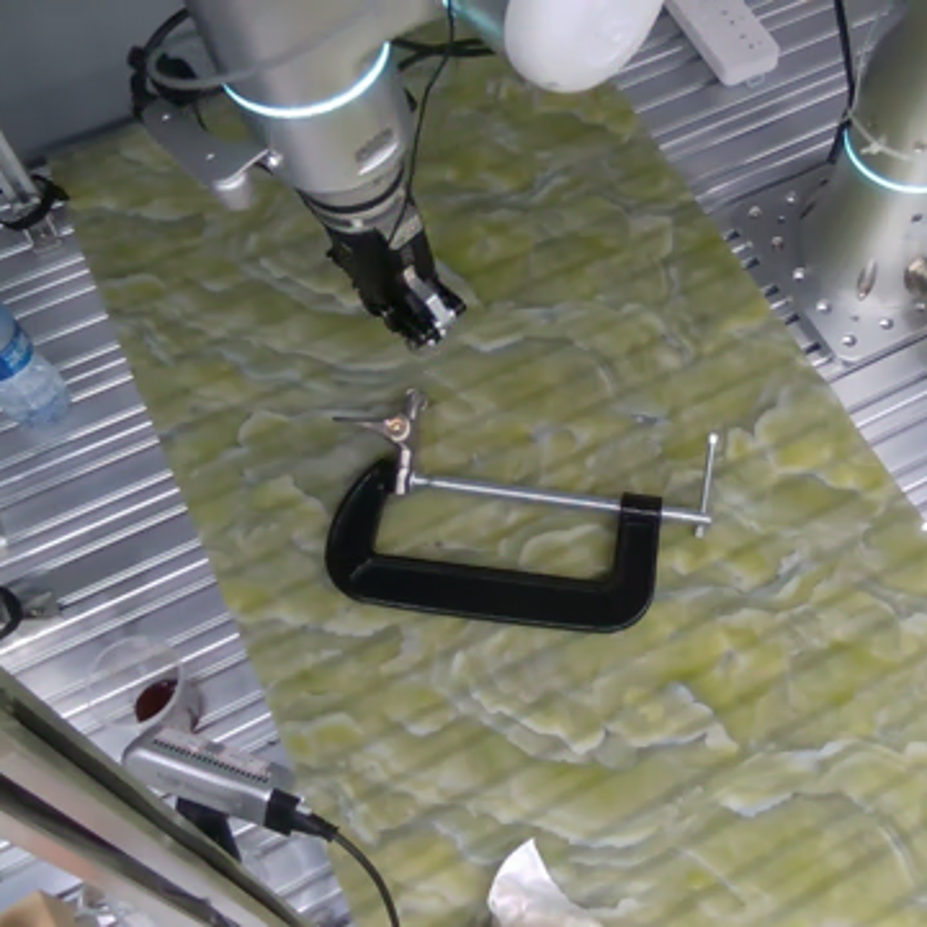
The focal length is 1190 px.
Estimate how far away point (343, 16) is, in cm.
63.5
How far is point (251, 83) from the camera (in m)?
0.660
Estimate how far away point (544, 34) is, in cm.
59.7
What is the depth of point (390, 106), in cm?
71.4
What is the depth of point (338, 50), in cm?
65.0
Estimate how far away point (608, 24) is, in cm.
61.4
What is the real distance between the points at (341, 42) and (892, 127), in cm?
54.8
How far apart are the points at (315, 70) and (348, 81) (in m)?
0.024
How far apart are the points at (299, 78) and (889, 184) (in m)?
0.603
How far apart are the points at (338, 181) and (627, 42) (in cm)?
20.8
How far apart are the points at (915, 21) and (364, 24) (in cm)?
48.7
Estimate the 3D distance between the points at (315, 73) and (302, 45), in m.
0.021
